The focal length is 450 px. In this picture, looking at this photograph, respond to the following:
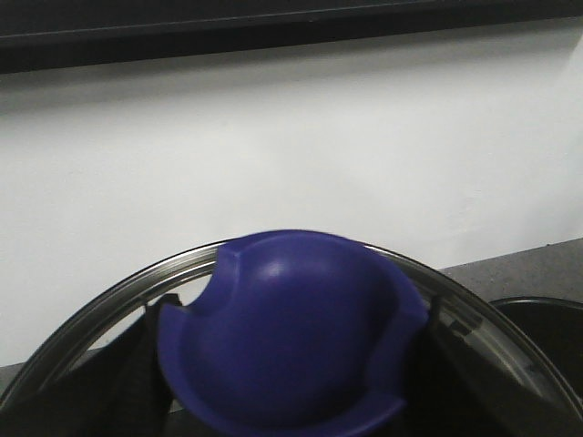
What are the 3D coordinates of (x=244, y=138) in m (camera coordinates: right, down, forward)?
(-0.043, -0.055, 0.403)

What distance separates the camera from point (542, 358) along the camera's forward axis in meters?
0.165

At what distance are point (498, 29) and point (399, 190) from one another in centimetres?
17.8

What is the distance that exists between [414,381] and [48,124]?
347mm

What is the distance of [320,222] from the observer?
47.7cm

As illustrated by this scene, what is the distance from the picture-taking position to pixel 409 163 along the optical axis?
0.470 m

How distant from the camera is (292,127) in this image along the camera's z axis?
16.17 inches

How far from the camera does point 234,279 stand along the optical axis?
0.113 meters

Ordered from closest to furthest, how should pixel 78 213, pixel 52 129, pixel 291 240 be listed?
1. pixel 291 240
2. pixel 52 129
3. pixel 78 213

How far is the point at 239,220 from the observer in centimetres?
44.6

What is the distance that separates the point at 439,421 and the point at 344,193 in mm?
389

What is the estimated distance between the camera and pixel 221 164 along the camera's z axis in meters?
0.408

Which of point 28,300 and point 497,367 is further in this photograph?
point 28,300

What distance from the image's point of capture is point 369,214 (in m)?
0.490

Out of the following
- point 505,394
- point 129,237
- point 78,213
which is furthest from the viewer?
point 129,237

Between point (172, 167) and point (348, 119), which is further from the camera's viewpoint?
point (348, 119)

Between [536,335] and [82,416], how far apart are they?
0.367 meters

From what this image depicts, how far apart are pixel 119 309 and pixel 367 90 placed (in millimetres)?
312

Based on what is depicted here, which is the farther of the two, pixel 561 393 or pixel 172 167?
pixel 172 167

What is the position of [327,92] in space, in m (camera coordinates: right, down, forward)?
(0.032, -0.097, 0.403)

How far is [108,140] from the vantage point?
368 millimetres

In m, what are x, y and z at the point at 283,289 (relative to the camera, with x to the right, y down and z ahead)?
(-0.002, 0.023, 0.115)

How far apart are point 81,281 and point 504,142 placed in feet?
1.497
